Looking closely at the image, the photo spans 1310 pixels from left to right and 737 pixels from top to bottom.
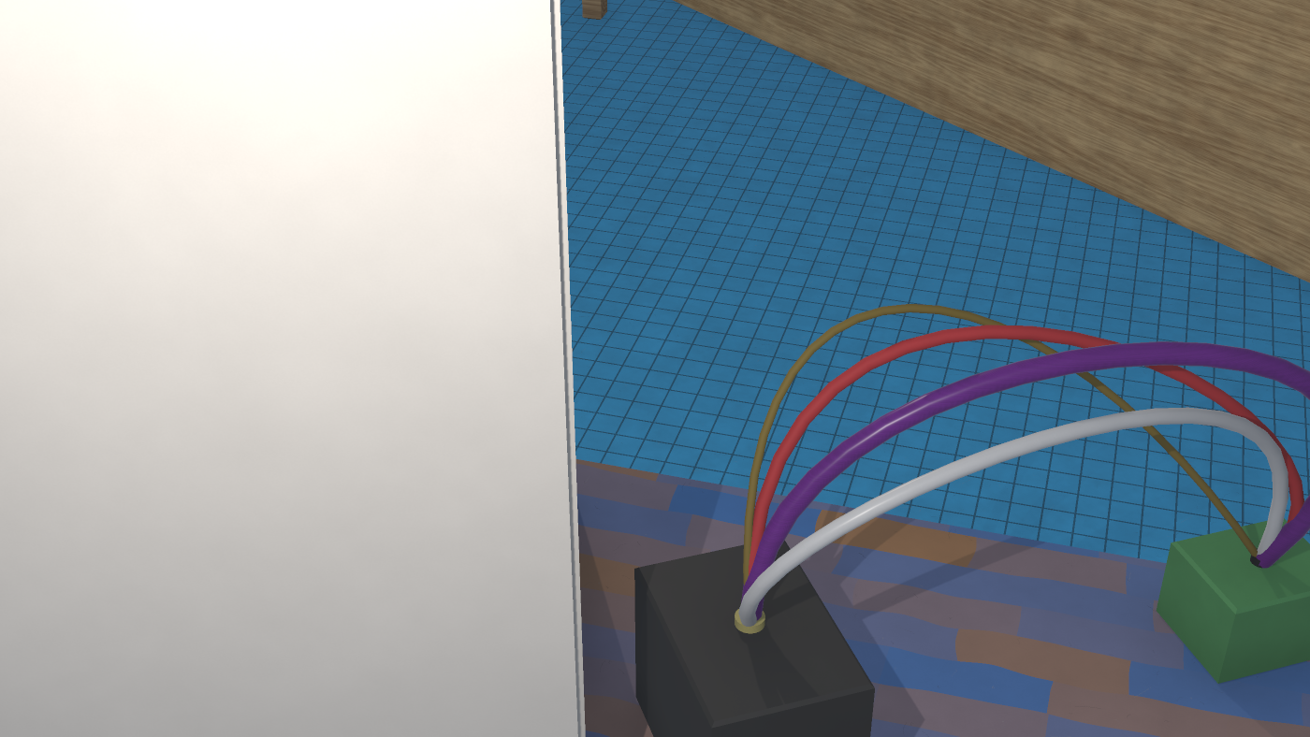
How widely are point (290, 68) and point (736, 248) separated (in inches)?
103.20

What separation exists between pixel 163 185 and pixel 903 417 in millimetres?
401

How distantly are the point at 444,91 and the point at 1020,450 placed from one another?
0.360 metres

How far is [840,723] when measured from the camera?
873 millimetres

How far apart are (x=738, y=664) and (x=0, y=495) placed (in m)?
0.375

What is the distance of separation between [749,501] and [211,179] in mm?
363

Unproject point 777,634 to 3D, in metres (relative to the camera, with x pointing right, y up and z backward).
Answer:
(0.065, -0.141, -0.897)

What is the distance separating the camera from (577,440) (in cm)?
270.1

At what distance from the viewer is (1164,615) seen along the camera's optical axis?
105.3 centimetres

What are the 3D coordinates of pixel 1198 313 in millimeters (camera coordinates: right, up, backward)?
(966, 97, -3012)

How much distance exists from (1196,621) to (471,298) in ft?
1.846

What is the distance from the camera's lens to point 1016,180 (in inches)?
135.20

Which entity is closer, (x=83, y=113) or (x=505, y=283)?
(x=83, y=113)

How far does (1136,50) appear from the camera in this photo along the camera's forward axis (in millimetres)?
3210

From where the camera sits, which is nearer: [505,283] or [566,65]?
[505,283]

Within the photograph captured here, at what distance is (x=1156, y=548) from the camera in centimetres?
247.6

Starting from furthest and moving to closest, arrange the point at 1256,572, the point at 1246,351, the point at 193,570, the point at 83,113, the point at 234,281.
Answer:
the point at 1256,572 > the point at 1246,351 > the point at 193,570 > the point at 234,281 > the point at 83,113

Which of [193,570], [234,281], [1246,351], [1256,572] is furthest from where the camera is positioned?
[1256,572]

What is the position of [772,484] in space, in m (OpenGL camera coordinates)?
(0.061, -0.060, -0.883)

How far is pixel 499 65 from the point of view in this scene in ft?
2.003

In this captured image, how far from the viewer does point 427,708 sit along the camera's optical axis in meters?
0.786

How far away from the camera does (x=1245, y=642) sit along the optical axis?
995 millimetres
